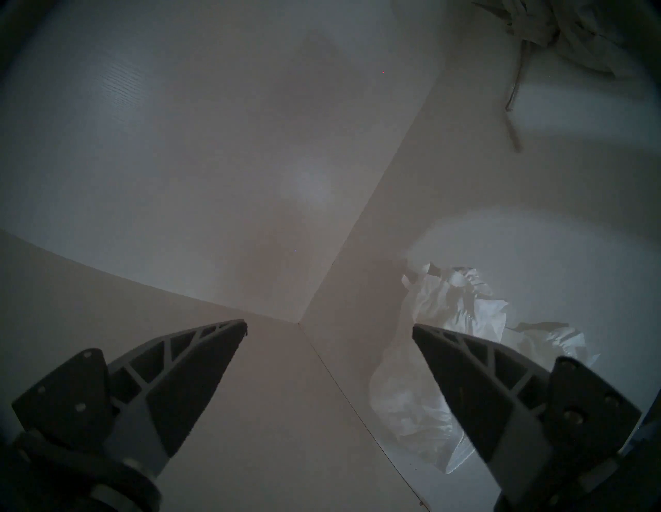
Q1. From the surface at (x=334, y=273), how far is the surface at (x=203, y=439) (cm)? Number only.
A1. 36.5

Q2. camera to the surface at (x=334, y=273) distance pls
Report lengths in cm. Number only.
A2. 51.8

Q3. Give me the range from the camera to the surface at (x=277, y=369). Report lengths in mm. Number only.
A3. 367

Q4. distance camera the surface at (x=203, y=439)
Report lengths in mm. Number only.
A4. 204

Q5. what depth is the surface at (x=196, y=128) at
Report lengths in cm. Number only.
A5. 32.7

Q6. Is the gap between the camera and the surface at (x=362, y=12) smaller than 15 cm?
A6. no

